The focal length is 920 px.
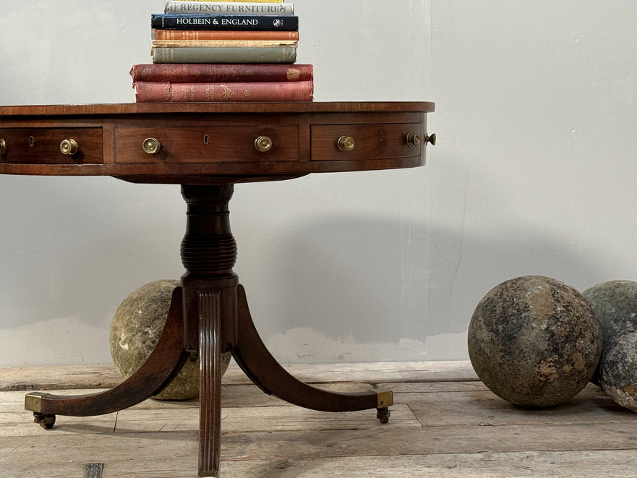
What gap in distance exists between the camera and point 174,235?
3034 millimetres

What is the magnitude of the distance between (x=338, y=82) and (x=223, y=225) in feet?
3.28

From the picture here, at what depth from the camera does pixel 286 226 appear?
3.07 meters

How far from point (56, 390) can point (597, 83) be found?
6.60ft

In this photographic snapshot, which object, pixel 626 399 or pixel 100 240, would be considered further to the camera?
pixel 100 240

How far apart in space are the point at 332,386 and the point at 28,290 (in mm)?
1053

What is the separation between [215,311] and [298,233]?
3.21 ft

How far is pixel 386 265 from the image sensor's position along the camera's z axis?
3.12 metres

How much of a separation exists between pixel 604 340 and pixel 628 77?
37.9 inches

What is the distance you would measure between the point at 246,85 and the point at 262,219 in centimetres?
132

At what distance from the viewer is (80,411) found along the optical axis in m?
2.35

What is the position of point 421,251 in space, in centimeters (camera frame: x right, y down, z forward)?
(35, 4, 312)

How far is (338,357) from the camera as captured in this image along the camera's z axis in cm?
314

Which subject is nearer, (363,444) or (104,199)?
(363,444)

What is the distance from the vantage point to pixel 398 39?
3019mm

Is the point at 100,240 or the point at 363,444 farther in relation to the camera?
the point at 100,240

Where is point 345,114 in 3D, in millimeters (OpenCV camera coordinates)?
(51, -238, 1764)

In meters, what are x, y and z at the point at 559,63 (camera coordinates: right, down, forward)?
(0.79, -0.58, 3.08)

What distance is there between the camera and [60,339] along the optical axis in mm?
3039

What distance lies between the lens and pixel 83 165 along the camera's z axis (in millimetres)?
1698

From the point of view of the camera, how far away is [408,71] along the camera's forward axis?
3033mm
